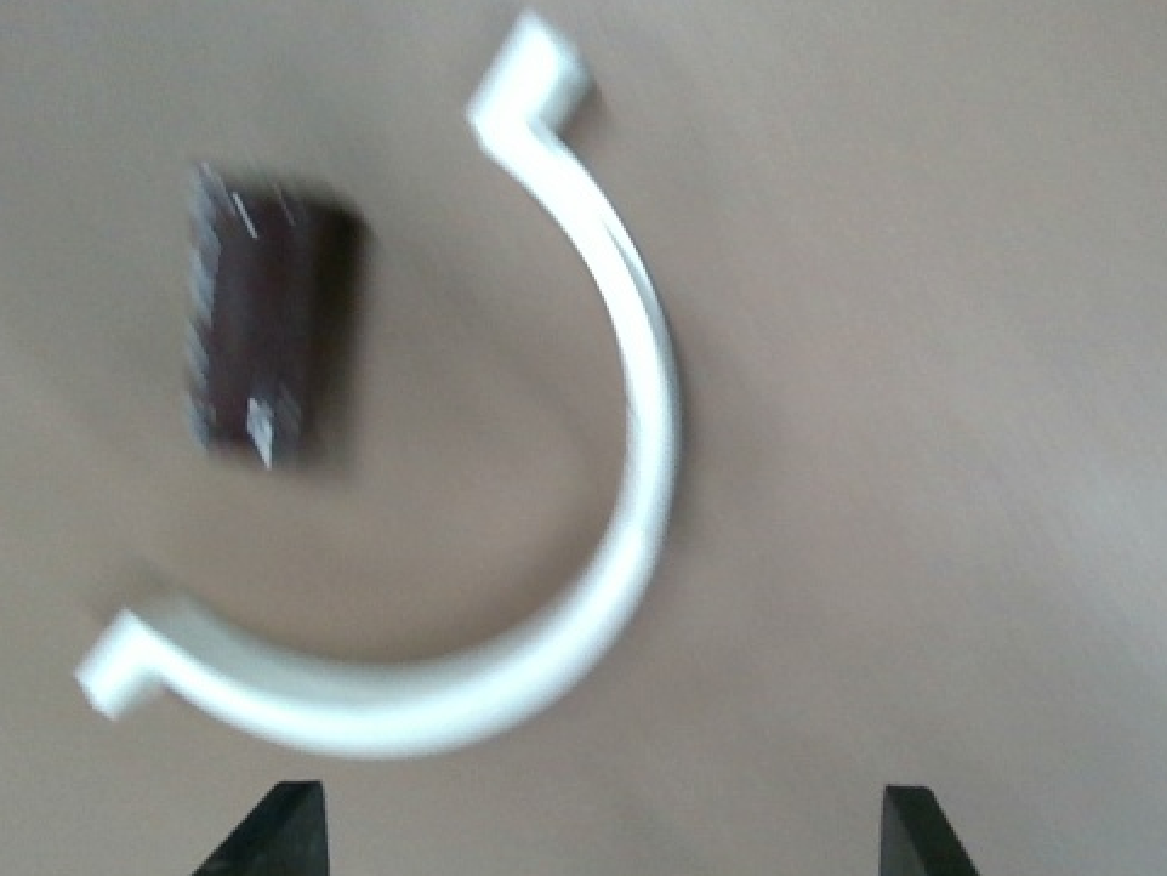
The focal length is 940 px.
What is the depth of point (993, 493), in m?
0.23
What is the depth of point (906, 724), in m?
0.24
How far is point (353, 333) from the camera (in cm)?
23.2
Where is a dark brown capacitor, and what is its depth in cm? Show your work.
Position in the image: (275, 251)
Edges: (244, 449), (279, 182)
Span in pixels = sqrt((279 - 244)**2 + (449 - 182)**2) = 269 px
True span ~ 6.0 cm
Depth = focal length * true span / span in pixels = 940 * 6.0 / 269 = 21.0 cm
